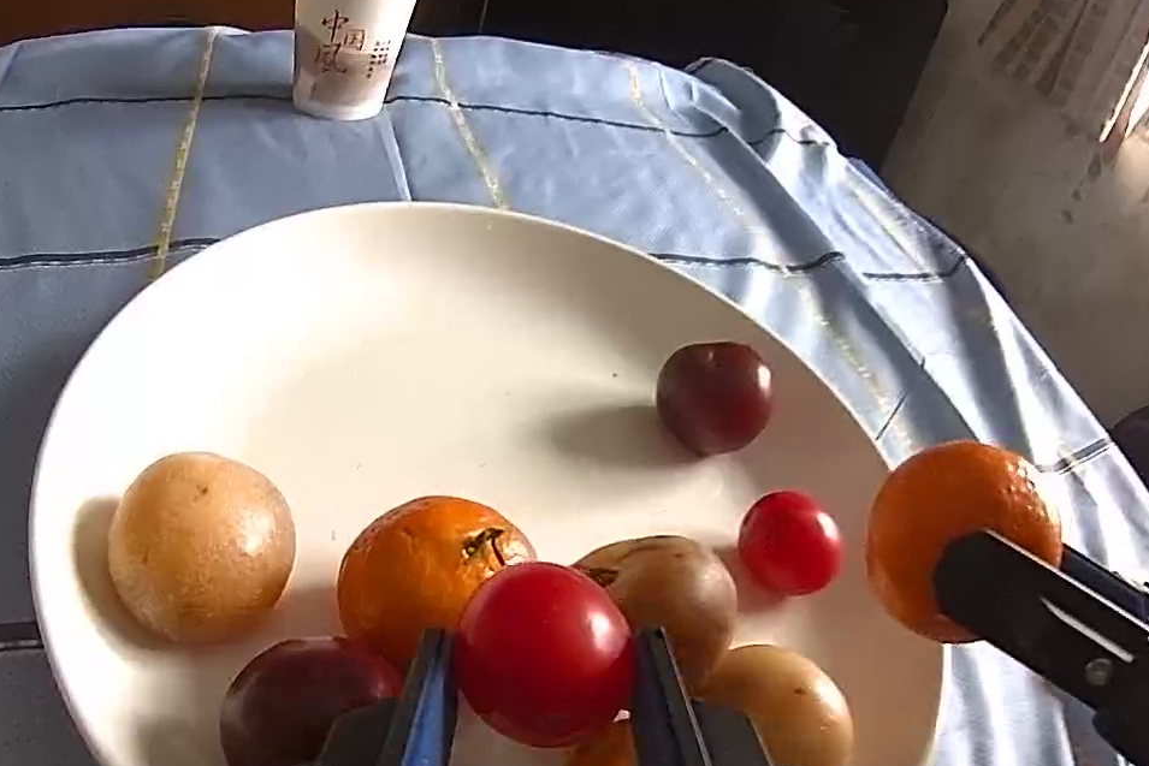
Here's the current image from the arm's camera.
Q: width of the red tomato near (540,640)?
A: 28 millimeters.
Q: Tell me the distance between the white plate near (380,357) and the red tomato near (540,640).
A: 157 millimeters.
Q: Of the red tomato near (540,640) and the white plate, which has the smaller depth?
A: The red tomato.
